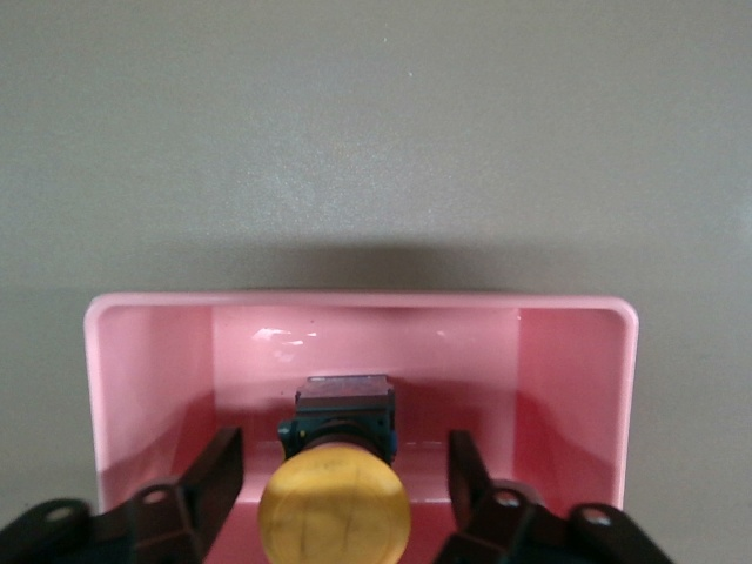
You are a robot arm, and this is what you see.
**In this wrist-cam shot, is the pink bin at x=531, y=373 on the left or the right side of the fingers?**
Right.

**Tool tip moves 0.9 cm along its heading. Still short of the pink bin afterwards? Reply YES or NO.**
YES.

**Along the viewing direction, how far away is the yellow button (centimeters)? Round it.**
11 cm.

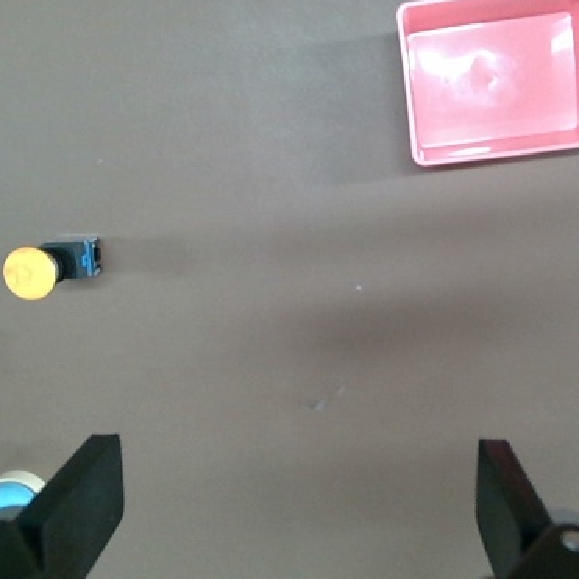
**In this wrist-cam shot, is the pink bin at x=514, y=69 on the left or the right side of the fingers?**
Right.

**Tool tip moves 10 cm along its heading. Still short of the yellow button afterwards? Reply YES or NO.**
YES.

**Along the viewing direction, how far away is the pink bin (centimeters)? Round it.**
47 cm.

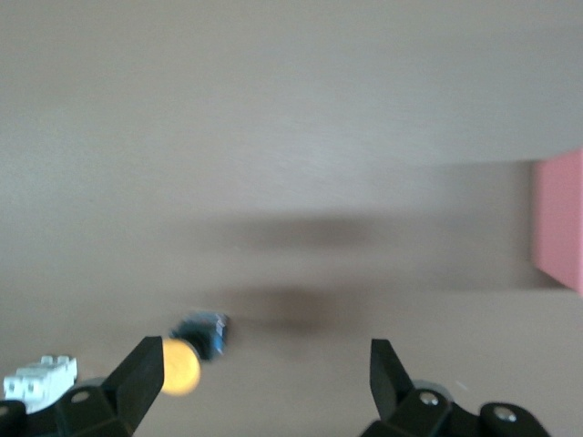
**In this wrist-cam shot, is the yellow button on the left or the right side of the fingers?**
Left.

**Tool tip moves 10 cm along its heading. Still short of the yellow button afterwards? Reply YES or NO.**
NO.

